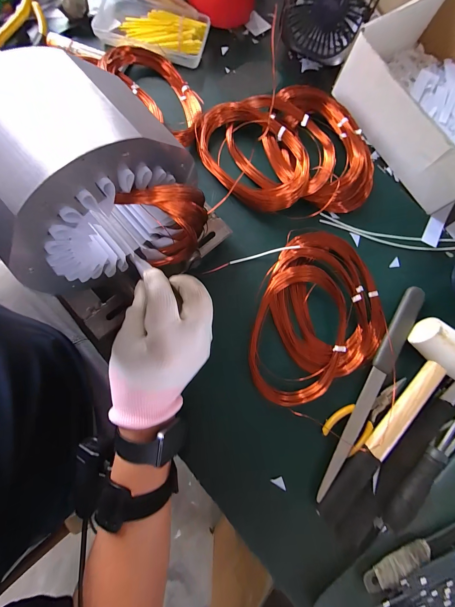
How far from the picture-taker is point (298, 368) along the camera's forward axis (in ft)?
0.990

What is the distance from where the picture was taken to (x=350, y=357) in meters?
0.304

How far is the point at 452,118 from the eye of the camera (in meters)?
0.348

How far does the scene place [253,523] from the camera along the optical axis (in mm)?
270

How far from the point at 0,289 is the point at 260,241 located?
46.9cm

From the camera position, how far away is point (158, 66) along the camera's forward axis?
1.192 feet

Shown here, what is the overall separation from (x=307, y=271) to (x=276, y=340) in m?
0.095

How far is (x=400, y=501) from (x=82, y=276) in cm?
39.1

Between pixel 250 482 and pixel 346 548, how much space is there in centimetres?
11.8

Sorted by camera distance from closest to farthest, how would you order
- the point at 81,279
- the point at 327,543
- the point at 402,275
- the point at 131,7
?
1. the point at 81,279
2. the point at 327,543
3. the point at 402,275
4. the point at 131,7

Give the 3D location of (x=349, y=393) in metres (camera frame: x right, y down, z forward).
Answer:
(0.150, 0.111, 0.307)

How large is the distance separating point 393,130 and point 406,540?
19.77 inches

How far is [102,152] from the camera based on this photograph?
130mm

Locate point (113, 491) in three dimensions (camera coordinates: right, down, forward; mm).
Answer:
(-101, 167, 220)

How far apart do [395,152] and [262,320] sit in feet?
1.014

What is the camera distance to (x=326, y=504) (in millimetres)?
272

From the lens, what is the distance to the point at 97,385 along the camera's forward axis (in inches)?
17.07

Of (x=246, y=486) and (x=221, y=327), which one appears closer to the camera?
(x=246, y=486)

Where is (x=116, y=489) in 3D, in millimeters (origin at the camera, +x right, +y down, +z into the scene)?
(-98, 165, 221)

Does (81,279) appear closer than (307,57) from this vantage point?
Yes

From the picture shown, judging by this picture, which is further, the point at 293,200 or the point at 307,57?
the point at 307,57

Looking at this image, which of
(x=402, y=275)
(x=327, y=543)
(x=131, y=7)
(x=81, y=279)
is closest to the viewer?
(x=81, y=279)

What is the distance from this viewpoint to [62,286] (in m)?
0.201
